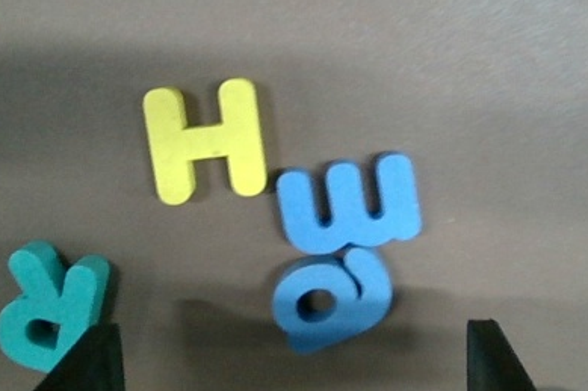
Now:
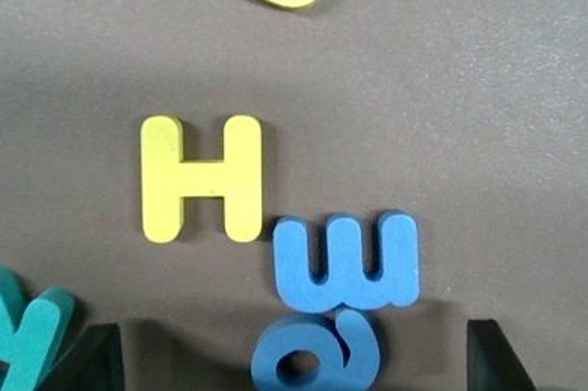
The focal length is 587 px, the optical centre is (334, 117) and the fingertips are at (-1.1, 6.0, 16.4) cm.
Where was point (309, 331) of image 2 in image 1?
[321, 271]
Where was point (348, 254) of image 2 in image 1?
[349, 197]
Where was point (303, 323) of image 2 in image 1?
[316, 264]
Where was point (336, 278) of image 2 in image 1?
[340, 220]
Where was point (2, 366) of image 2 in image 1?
[54, 326]
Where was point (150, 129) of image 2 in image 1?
[151, 101]
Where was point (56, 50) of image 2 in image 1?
[57, 39]
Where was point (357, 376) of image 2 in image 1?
[371, 307]
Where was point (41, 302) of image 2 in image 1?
[78, 268]
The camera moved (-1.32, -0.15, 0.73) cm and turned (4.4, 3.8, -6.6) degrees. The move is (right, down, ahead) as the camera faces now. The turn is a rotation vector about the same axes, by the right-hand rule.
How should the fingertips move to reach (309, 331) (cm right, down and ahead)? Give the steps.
In image 1: (321, 271)
Lens distortion: small
With the camera's turn undone = (321, 271) rotated by (-4.4, -3.8, 6.6) degrees = (260, 316)
Shift in x = 260 - 309 = -49 px
Pixels from centre = 260 - 334 = -74 px
Depth = (focal length * move right - pixels from centre * move ahead) / shift = (587 * (-1.32) - (-74) * 0.73) / (-49) = (-774.84 - (-54.02)) / (-49) = -720.82 / (-49) = 14.7 cm
Right of the camera = (x - centre x) * depth / focal length = (309 - 334) * 14.7 / 587 = -0.6 cm
Down from the camera = (y - centre y) * depth / focal length = (331 - 117) * 14.7 / 587 = 5.4 cm
From the fingertips = (right, down, depth) - fingertips = (-0.6, 5.4, 14.7) - (-1.1, 6.0, 16.4) = (0.5, -0.6, -1.7) cm
Between the fingers? yes
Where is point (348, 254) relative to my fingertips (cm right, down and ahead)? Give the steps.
In image 1: (349, 197)
Lens distortion: small
With the camera's turn undone = (349, 197) rotated by (-4.4, -3.8, 6.6) degrees = (298, 242)
Shift in x = 298 - 348 = -50 px
Pixels from centre = 298 - 334 = -36 px
Depth = (focal length * move right - pixels from centre * move ahead) / shift = (587 * (-1.32) - (-36) * 0.73) / (-50) = (-774.84 - (-26.28)) / (-50) = -748.56 / (-50) = 15.0 cm
Right of the camera = (x - centre x) * depth / focal length = (348 - 334) * 15.0 / 587 = 0.4 cm
Down from the camera = (y - centre y) * depth / focal length = (254 - 117) * 15.0 / 587 = 3.5 cm
From the fingertips = (right, down, depth) - fingertips = (0.4, 3.5, 15.0) - (-1.1, 6.0, 16.4) = (1.5, -2.5, -1.4) cm
Between the fingers? no
